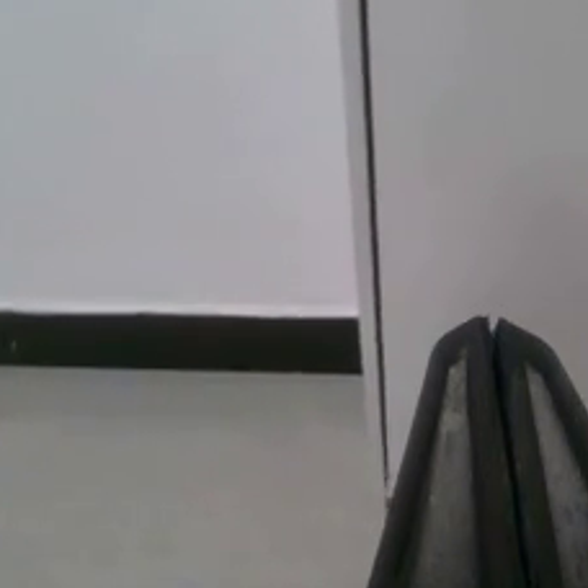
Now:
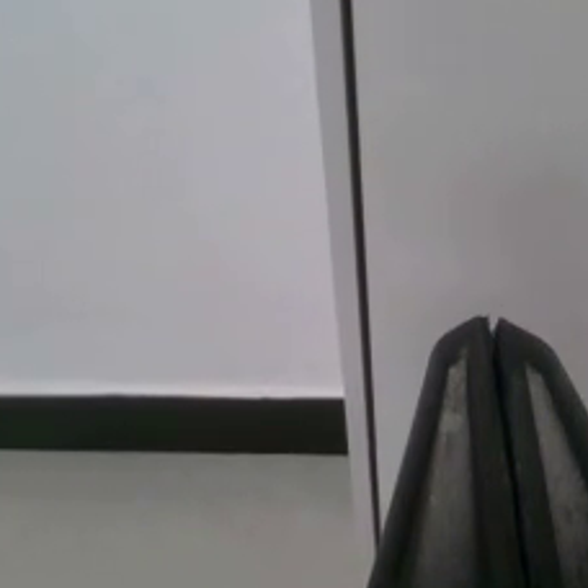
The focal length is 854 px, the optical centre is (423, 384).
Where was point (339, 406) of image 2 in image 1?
[354, 326]
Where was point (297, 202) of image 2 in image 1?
[318, 127]
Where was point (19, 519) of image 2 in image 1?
[62, 424]
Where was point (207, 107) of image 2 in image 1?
[240, 37]
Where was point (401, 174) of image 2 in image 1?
[410, 36]
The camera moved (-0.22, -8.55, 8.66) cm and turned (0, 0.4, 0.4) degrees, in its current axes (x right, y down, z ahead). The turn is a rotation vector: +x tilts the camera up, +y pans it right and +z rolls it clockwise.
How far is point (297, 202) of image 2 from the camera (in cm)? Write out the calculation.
In image 1: (318, 127)
Lens distortion: small
Corrected for the turn = (318, 127) rotated by (0, -0.4, -0.4) degrees = (310, 128)
Disparity in y = 128 - 202 = -74 px
Pixels from centre = 128 - 384 = -256 px
Depth = (focal length * move down - pixels from centre * move ahead) / disparity = (854 * (-8.55) - (-256) * 8.66) / (-74) = (-7301.7 - (-2216.96)) / (-74) = -5084.74 / (-74) = 68.7 cm
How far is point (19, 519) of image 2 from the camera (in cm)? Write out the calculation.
In image 1: (62, 424)
Lens distortion: small
Corrected for the turn = (62, 424) rotated by (0, -0.4, -0.4) degrees = (55, 427)
Disparity in y = 427 - 519 = -92 px
Pixels from centre = 427 - 384 = 43 px
Depth = (focal length * move down - pixels from centre * move ahead) / disparity = (854 * (-8.55) - 43 * 8.66) / (-92) = (-7301.7 - 372.38) / (-92) = -7674.08 / (-92) = 83.4 cm
